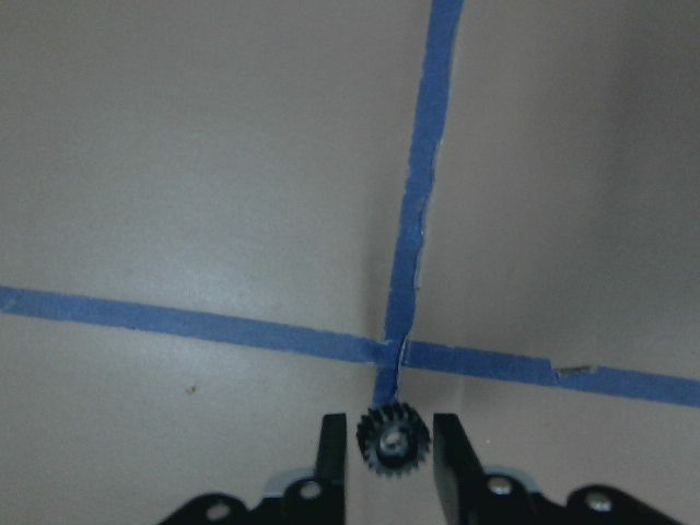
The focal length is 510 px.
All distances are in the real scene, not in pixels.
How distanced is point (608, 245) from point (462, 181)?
0.056 meters

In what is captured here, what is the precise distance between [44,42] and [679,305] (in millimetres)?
241

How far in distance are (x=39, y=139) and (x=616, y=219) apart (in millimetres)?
205

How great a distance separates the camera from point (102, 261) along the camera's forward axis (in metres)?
0.186

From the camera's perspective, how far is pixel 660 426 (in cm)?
18.6

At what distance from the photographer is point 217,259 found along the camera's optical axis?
0.604 ft

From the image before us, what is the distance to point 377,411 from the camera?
0.543ft

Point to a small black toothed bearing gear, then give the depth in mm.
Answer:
(394, 441), 161 mm

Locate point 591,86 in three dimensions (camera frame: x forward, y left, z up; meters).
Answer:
(0.169, -0.080, 0.059)

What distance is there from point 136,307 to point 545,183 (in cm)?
15.3

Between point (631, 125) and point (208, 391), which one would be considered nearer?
point (631, 125)

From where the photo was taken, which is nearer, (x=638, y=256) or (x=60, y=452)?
(x=638, y=256)

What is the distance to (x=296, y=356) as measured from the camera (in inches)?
7.41

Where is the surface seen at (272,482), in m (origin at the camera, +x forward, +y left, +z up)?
(0.191, 0.030, -0.083)

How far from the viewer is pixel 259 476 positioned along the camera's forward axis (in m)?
0.196

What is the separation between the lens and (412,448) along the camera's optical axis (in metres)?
0.162

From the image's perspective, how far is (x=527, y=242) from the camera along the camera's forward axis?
0.584 ft
